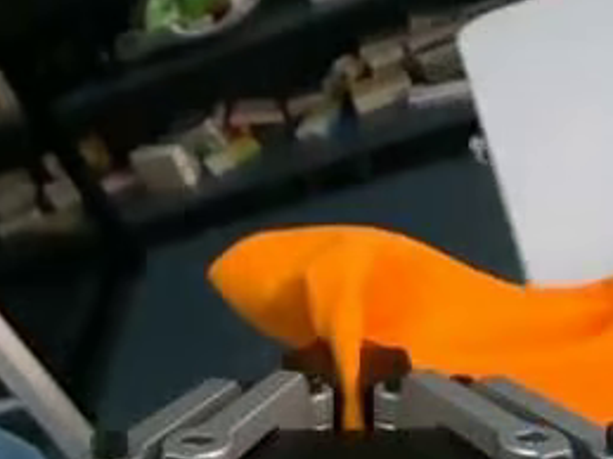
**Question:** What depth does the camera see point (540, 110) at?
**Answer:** 0.47 metres.

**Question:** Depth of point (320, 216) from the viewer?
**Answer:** 1.95 metres.

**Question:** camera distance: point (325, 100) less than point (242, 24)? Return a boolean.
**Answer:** False

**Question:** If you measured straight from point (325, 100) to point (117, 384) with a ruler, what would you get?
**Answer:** 0.87 metres.

